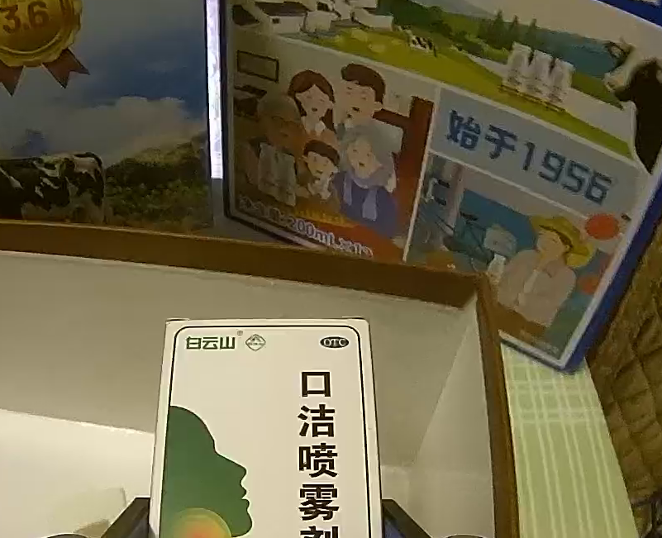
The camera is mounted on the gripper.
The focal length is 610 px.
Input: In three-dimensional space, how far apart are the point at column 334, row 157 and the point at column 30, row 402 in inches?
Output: Approximately 7.4 in.
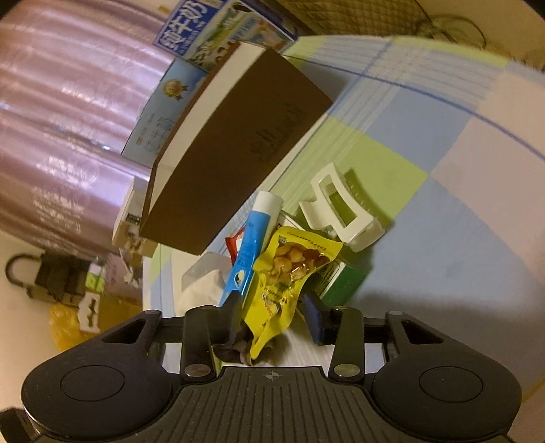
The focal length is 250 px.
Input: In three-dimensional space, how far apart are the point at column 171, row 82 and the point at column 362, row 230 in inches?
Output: Approximately 21.2 in.
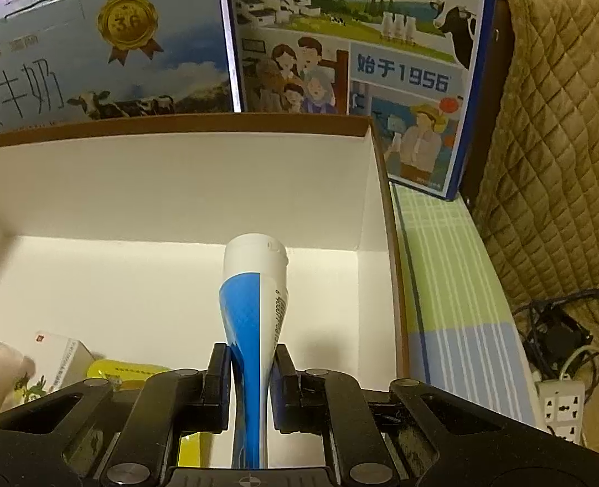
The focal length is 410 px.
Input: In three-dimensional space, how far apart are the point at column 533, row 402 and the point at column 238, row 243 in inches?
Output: Approximately 8.8 in.
